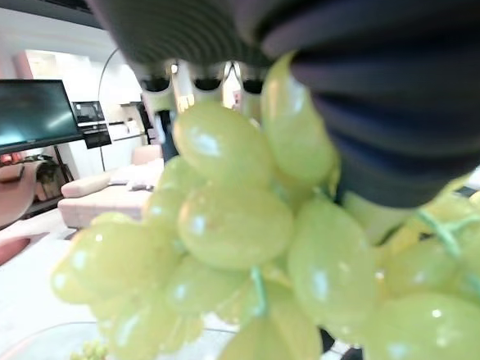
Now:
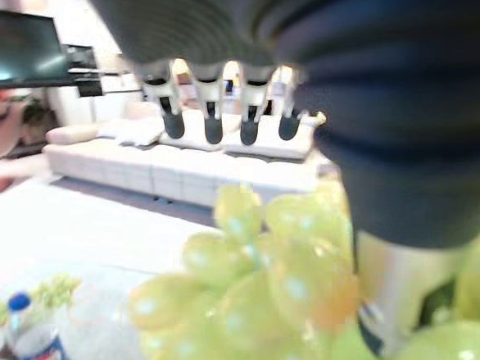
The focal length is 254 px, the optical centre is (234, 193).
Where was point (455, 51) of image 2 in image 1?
on the gripper
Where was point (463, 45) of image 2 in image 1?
on the gripper
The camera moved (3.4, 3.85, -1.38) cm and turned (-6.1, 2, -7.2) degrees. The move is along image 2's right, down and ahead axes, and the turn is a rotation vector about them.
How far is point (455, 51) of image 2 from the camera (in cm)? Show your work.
Match in image 1: it moves with the camera, so can't triangulate
Depth by eye: about 3.4 cm
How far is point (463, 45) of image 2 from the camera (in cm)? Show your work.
Match in image 1: it moves with the camera, so can't triangulate
Depth by eye: about 3.3 cm
